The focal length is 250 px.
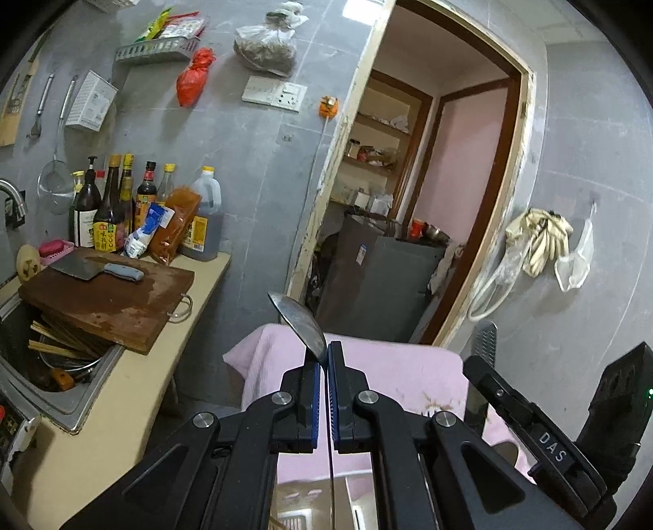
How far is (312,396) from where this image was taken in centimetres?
7.9

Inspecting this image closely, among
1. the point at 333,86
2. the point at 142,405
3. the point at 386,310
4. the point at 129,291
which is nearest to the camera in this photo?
the point at 142,405

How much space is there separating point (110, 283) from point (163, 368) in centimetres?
23.1

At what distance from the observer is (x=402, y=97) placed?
1622 millimetres

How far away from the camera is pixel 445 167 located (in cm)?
146.4

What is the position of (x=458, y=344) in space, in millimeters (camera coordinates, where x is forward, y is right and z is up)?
(1038, 642, -281)

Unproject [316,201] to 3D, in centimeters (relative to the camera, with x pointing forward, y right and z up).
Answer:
(71.3, -1.6, 24.4)

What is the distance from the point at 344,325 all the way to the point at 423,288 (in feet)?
1.641

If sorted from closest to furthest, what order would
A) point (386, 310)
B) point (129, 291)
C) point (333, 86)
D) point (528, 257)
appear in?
point (129, 291)
point (333, 86)
point (528, 257)
point (386, 310)

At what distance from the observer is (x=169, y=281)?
0.445 metres

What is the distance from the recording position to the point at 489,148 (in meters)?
1.029

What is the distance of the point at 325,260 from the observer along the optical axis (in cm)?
177.5

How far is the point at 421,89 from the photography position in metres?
1.519

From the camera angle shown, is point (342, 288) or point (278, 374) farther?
point (342, 288)

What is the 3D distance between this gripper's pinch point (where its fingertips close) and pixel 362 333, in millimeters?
1310

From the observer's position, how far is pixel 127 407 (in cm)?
21.2

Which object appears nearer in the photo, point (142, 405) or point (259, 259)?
point (142, 405)

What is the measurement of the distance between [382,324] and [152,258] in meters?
1.196

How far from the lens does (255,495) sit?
0.129ft

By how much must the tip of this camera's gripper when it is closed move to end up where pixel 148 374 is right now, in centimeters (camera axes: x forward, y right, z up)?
(14.2, -24.1, -9.0)

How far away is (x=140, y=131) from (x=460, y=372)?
111.6 centimetres

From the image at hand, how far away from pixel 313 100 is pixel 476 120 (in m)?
1.263

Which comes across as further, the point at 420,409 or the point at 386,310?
the point at 386,310

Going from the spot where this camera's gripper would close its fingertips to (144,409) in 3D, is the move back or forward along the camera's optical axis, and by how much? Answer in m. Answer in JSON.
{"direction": "forward", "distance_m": 0.094}

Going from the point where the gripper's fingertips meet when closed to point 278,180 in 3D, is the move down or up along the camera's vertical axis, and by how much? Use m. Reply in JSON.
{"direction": "up", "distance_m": 0.329}

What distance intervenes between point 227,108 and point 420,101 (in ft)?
6.087

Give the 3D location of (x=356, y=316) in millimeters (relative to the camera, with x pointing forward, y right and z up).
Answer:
(1334, 182, -169)
